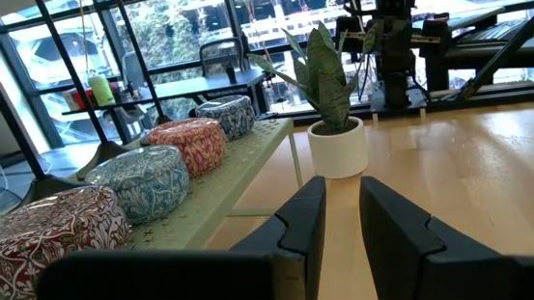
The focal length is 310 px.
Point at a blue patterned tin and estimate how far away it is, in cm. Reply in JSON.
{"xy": [145, 174], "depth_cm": 20.1}
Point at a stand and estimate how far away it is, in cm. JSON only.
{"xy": [106, 150], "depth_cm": 31.5}
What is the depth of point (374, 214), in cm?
8.6
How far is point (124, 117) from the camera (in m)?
2.781
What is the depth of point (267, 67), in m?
0.450
